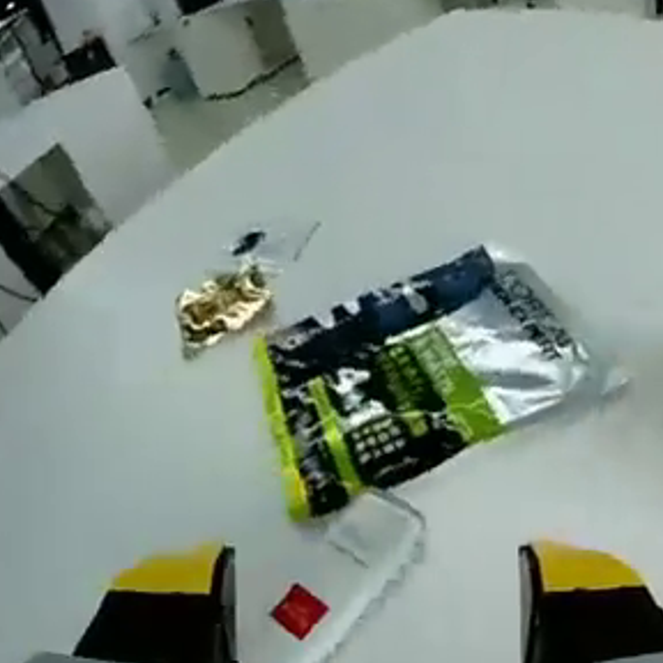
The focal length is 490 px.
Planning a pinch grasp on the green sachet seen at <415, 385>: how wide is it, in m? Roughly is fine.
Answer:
0.15 m
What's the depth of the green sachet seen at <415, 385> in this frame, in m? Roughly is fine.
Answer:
0.22 m
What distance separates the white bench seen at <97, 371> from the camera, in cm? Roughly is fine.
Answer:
28 cm
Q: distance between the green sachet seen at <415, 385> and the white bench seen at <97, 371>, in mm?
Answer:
210 mm
